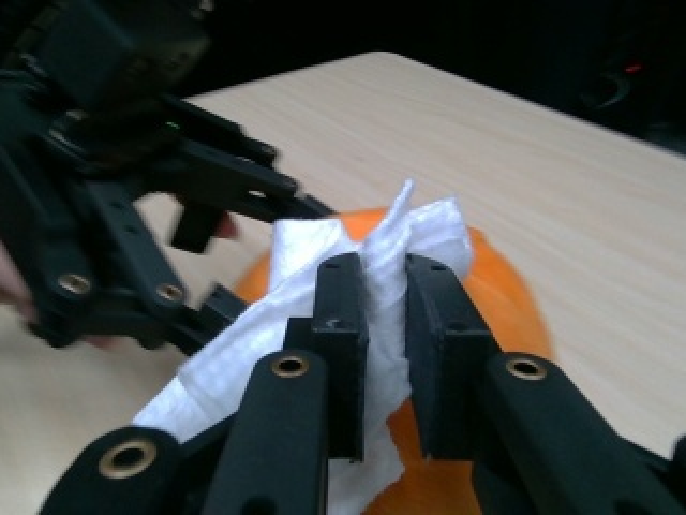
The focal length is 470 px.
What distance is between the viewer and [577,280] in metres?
0.320

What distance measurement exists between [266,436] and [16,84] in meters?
0.143

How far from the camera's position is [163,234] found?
340 mm

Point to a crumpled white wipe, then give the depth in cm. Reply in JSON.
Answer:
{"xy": [416, 228], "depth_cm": 12.6}

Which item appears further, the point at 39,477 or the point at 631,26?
the point at 631,26

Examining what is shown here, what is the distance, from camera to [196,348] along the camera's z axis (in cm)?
12.6

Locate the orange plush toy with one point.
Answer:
(504, 282)

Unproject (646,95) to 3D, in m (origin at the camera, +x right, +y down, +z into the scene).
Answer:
(0.952, -0.509, 1.472)

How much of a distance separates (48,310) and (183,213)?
89 mm

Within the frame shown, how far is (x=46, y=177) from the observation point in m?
0.126

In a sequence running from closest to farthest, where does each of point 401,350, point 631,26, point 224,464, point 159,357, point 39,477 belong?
point 224,464 → point 401,350 → point 39,477 → point 159,357 → point 631,26

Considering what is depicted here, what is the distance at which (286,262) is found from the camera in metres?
0.123

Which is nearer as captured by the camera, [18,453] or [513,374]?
[513,374]

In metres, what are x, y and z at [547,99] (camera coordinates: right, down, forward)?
(0.683, -0.527, 1.565)

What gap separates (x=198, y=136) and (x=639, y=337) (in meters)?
0.275

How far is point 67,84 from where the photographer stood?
12.7 centimetres

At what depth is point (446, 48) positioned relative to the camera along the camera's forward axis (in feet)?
4.558

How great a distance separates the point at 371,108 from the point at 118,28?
43.6 cm

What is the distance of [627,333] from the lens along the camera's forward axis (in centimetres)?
28.5
